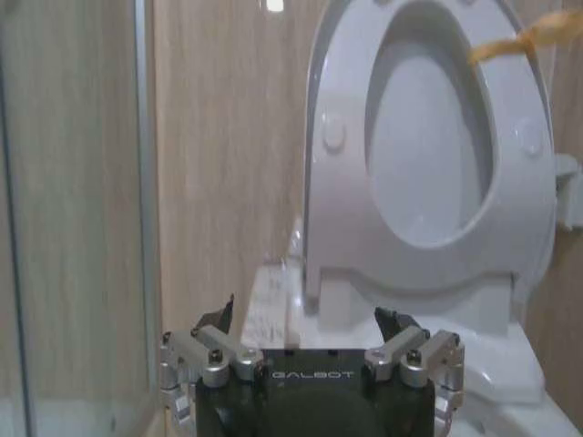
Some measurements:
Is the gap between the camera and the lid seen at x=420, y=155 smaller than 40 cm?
no
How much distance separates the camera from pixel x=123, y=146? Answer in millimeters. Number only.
687
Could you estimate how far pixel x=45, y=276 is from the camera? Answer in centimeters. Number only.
48
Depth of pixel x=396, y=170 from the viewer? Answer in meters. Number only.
0.52
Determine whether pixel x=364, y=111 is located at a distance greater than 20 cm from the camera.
yes
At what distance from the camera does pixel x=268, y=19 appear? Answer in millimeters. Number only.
768
